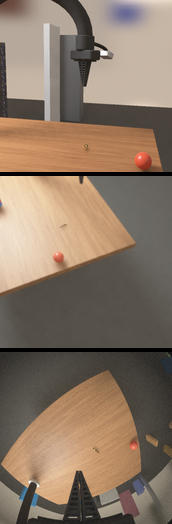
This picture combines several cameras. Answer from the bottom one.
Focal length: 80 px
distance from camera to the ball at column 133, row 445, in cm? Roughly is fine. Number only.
34

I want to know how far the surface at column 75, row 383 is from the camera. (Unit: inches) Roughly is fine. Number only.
35

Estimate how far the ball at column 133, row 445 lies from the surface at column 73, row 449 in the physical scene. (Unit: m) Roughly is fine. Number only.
0.30

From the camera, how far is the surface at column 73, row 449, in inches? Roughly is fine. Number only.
14

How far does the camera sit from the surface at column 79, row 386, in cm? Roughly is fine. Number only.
24

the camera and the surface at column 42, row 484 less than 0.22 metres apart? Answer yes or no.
no

